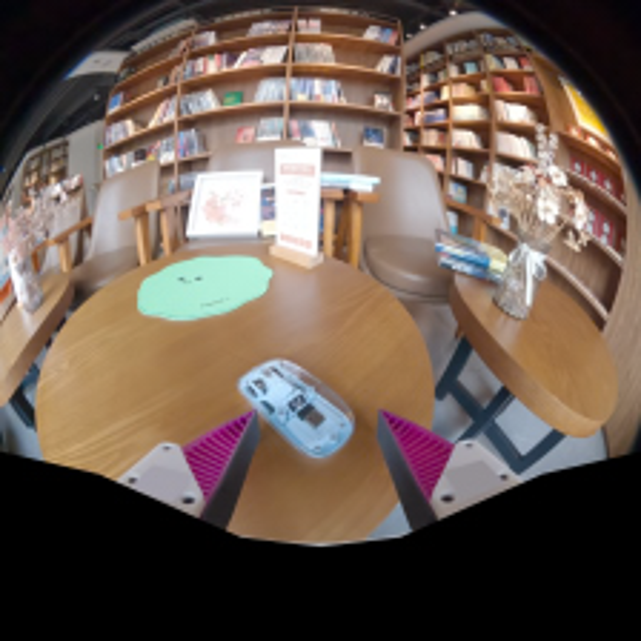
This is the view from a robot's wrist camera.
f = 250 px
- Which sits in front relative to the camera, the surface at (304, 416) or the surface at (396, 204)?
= surface at (304, 416)
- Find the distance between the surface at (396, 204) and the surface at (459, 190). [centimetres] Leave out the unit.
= 219.0
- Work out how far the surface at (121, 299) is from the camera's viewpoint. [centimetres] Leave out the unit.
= 34.4
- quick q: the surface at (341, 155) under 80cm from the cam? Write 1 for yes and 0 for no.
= 0
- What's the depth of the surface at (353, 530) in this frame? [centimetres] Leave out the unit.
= 12.9
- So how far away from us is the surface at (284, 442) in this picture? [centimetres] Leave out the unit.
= 19.0
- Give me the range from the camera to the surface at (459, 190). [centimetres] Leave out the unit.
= 237.8
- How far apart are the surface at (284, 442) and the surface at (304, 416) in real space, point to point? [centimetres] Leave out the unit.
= 2.8
